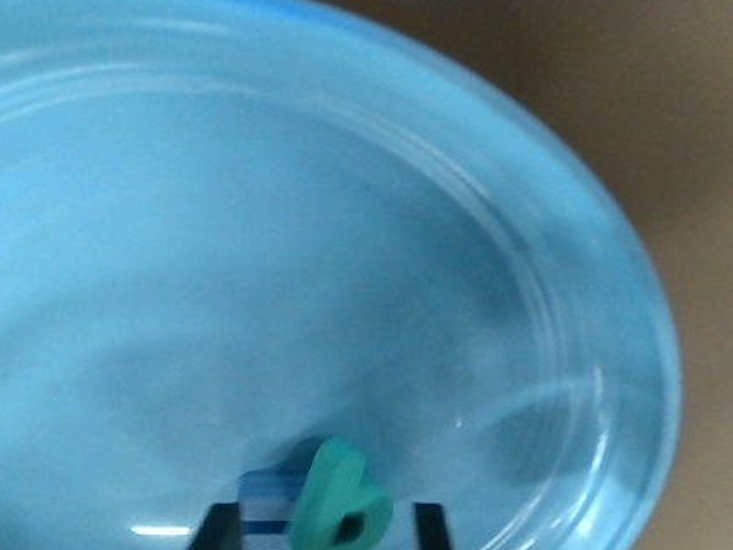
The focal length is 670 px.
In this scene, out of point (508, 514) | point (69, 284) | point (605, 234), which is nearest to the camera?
point (605, 234)

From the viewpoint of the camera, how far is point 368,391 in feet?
0.49

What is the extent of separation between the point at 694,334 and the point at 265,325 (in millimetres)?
99

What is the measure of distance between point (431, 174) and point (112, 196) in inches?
2.30

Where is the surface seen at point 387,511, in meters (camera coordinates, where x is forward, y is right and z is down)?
(0.160, 0.005, 0.057)

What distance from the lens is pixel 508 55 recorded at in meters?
0.12

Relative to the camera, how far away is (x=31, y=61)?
10.2 cm

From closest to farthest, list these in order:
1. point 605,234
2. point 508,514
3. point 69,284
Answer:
point 605,234 < point 69,284 < point 508,514

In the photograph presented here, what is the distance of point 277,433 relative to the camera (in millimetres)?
156

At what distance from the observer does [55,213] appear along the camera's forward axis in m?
0.12

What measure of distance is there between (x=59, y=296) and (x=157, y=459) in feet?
0.16

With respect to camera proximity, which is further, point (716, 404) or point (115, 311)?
point (716, 404)

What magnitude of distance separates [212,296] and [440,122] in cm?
6.0

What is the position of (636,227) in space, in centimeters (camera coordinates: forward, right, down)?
(13.8, 5.6, -1.0)

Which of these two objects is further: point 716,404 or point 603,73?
point 716,404

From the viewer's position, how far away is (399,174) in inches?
4.70

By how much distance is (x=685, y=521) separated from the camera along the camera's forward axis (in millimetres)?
188

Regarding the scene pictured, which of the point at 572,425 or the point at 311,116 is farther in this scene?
the point at 572,425

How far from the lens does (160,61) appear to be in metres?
0.10

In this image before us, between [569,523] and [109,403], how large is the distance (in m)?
0.11

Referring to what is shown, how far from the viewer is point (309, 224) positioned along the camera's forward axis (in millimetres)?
127

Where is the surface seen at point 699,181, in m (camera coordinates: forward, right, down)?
(0.133, 0.067, -0.019)

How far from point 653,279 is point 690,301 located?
0.04 metres
